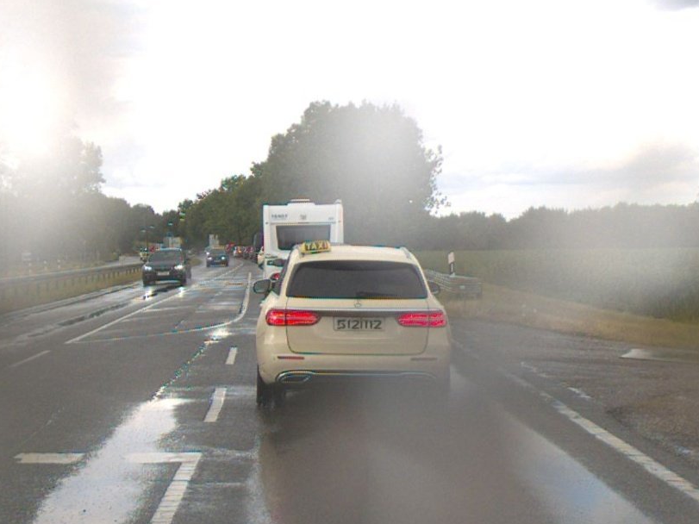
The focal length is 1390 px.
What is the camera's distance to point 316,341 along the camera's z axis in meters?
12.3

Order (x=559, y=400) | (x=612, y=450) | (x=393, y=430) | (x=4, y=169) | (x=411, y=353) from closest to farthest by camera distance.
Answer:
(x=612, y=450) < (x=393, y=430) < (x=411, y=353) < (x=559, y=400) < (x=4, y=169)

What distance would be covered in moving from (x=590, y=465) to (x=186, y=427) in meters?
3.57

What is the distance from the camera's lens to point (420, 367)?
40.2ft

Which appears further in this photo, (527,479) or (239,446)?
(239,446)

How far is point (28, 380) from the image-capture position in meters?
15.9

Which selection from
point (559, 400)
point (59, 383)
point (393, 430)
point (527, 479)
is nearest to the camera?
point (527, 479)

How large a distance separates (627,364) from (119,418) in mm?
8860

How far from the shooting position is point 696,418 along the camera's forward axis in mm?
12850

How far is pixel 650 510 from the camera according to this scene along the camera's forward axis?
26.9ft

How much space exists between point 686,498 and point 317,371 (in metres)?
4.45

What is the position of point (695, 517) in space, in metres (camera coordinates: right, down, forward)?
(1.94, 1.37, 7.91)

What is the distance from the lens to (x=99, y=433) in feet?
37.2

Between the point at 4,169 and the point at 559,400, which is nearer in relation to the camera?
the point at 559,400

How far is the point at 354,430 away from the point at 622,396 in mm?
3293

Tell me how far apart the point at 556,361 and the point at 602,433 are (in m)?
7.04

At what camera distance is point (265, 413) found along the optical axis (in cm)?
1265

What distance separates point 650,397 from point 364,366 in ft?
11.5

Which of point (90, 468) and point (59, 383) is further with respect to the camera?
point (59, 383)

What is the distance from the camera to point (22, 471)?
938cm

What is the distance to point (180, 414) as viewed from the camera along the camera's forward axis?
12608 mm

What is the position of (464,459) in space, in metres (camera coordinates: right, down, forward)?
(0.83, 1.36, 10.04)

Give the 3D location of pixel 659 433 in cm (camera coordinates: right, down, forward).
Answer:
(262, 138, 1183)
